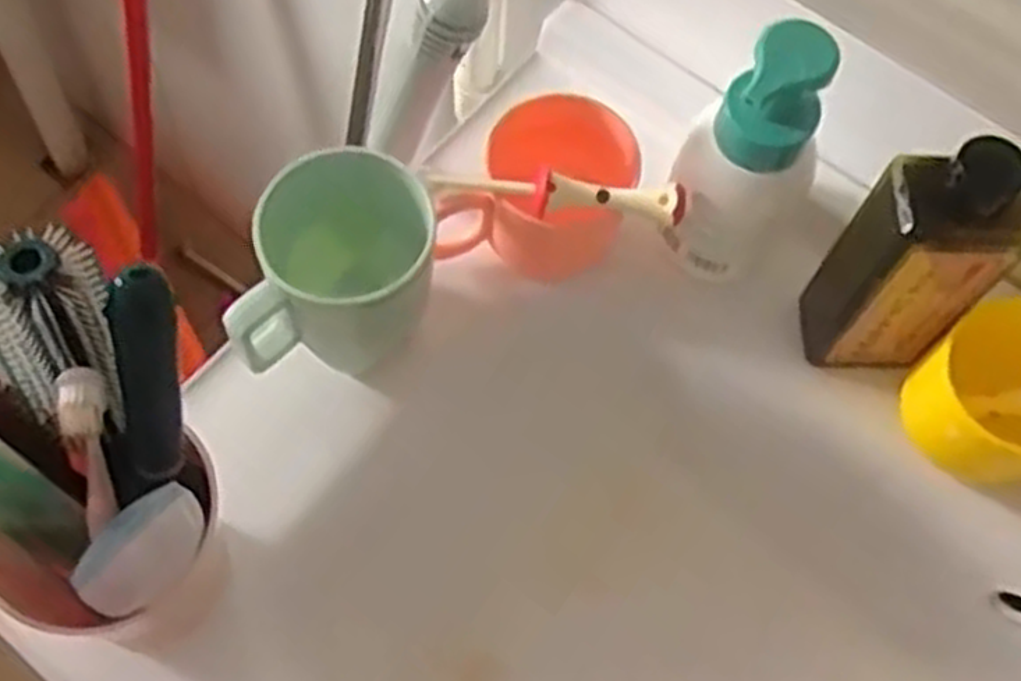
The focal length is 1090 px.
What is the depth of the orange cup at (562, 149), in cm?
57.8
